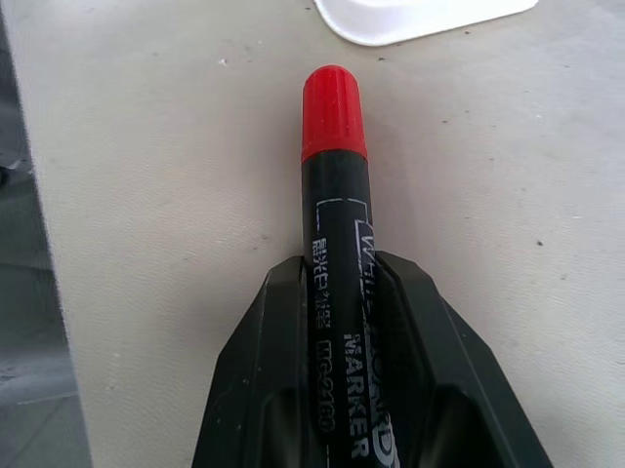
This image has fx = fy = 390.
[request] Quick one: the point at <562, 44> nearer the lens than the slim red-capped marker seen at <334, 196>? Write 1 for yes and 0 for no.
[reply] 0
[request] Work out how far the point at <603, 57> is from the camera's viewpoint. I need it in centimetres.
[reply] Around 14.0 centimetres.
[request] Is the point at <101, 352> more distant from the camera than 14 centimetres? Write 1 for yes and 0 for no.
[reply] 0
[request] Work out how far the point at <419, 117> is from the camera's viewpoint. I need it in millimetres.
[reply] Around 130 millimetres.
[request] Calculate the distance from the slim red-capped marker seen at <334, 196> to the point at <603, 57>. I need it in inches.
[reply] Around 4.9 inches.
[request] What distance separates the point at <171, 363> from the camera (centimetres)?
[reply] Around 10.1 centimetres.
